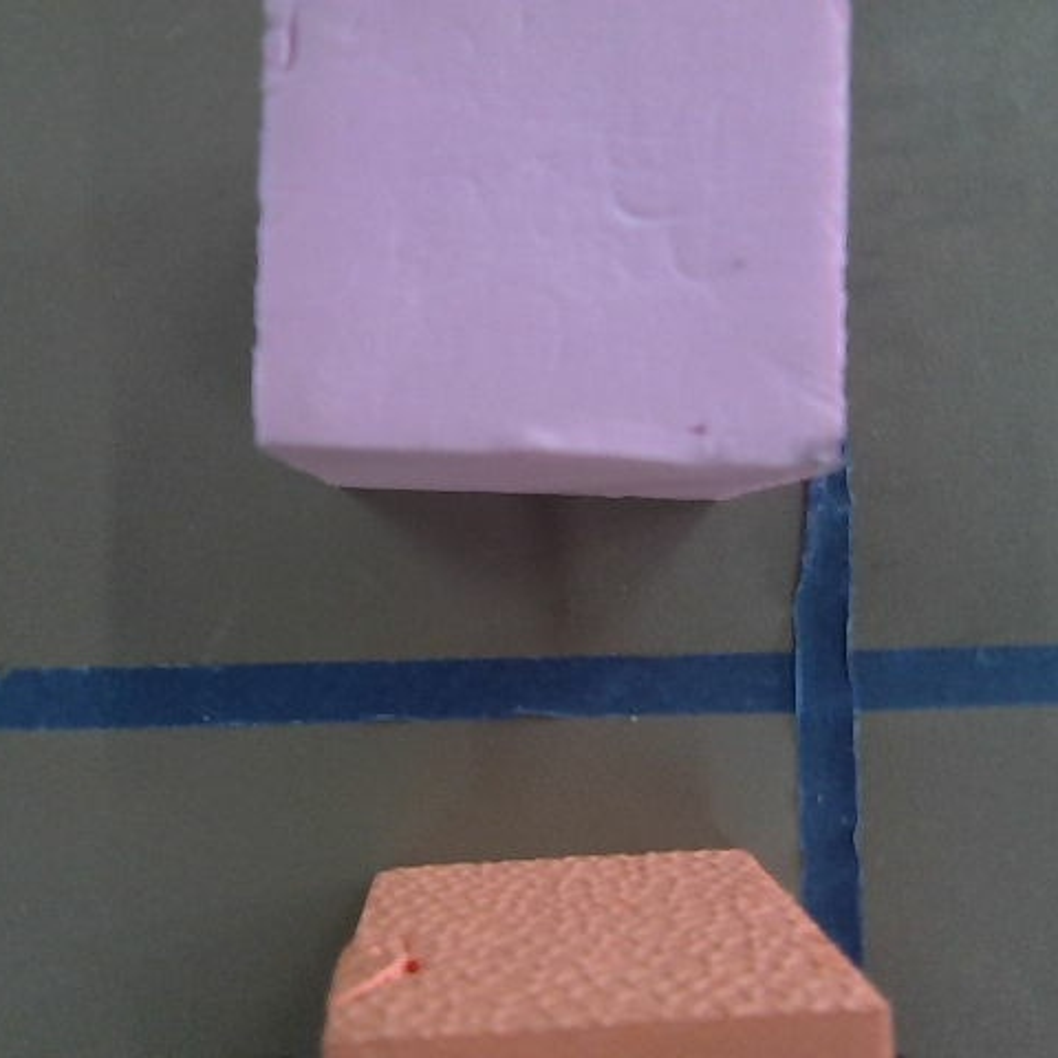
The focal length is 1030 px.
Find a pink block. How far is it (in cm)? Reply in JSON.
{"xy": [552, 219], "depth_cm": 10.7}
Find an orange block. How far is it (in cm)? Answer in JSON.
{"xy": [664, 953], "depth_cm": 12.3}
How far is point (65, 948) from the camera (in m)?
0.161
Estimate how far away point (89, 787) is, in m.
0.162
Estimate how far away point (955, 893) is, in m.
0.165
